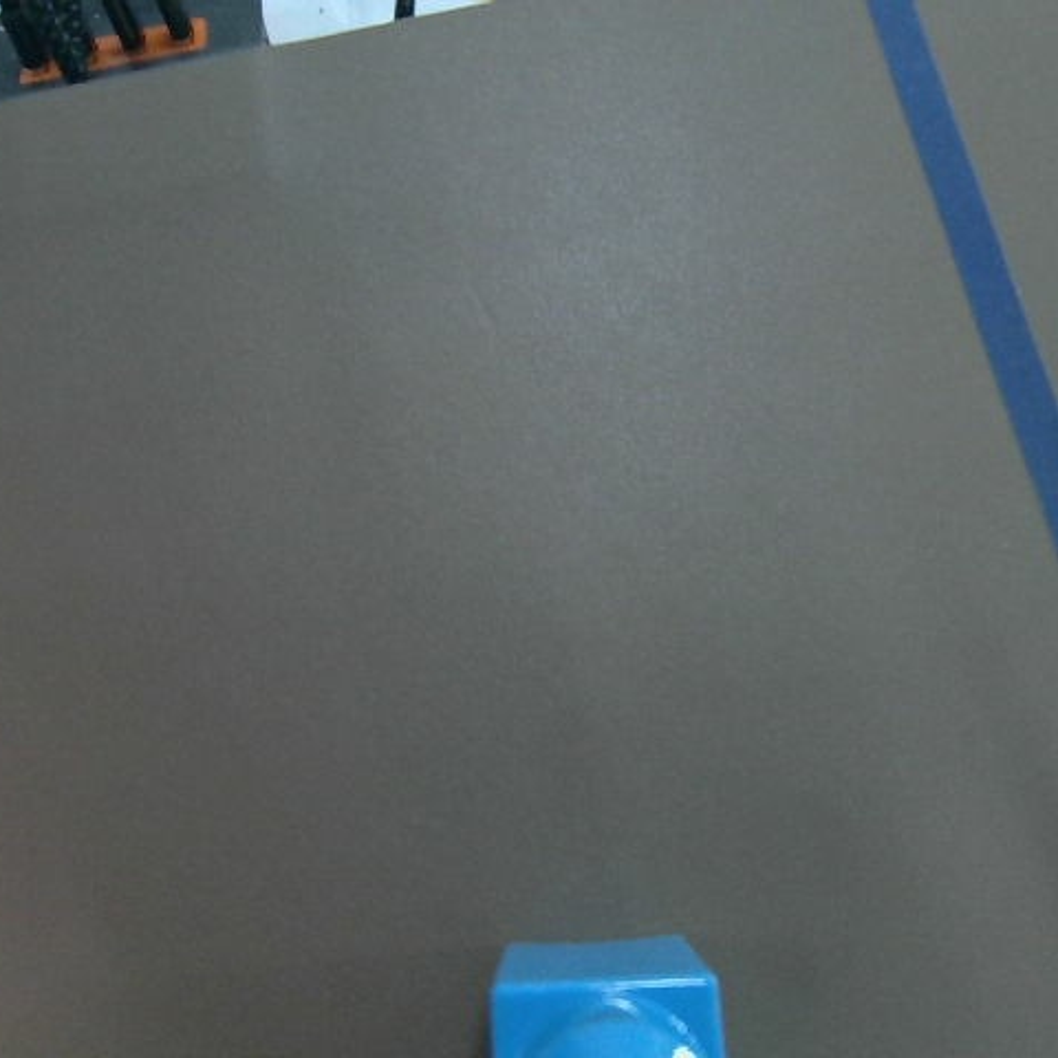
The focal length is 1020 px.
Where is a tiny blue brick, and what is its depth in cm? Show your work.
Pixel: (616, 997)
Edge pixels: (492, 997), (717, 997)
Size in the image = 717 − 492 = 225 px
Physical size ≈ 3.0 cm
Distance from the camera = focal length × physical size / size in the image = 1020 × 3.0 / 225 = 13.6 cm
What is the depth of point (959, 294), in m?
0.206
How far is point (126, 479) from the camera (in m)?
0.199
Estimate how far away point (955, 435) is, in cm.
19.9
